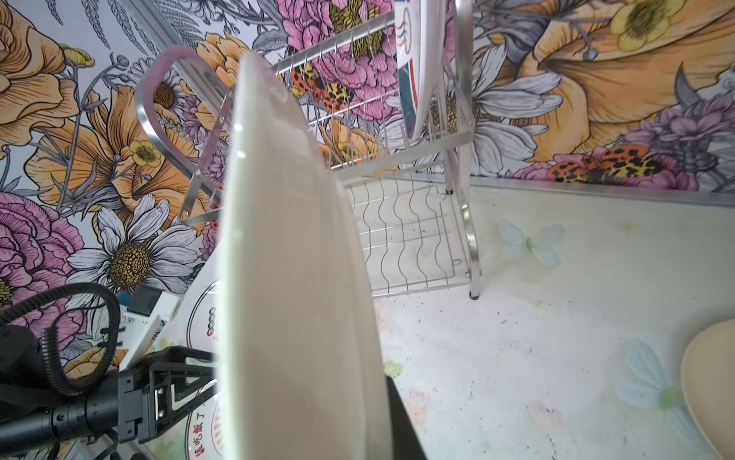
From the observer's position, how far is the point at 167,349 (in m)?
0.340

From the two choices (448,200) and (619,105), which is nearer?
(619,105)

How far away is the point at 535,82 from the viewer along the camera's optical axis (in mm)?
397

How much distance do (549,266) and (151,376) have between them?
565mm

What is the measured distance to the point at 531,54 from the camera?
371mm

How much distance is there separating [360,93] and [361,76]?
1.44 inches

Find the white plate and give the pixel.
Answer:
[294,278]

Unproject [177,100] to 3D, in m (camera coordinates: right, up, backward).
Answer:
(-0.470, 0.345, -0.663)

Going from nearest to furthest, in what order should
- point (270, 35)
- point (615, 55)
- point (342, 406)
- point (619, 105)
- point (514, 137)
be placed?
point (342, 406) → point (615, 55) → point (619, 105) → point (514, 137) → point (270, 35)

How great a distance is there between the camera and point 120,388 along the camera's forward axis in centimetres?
25.7

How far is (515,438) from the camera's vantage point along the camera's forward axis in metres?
0.345

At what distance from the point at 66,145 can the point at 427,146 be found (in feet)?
2.349

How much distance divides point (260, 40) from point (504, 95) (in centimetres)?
48.9

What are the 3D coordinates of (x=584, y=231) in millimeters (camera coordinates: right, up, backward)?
(386, 19, -441)

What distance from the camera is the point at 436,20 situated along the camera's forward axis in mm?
166

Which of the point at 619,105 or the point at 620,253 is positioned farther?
the point at 620,253

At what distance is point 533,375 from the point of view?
371 mm

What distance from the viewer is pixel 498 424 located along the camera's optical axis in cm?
35.8
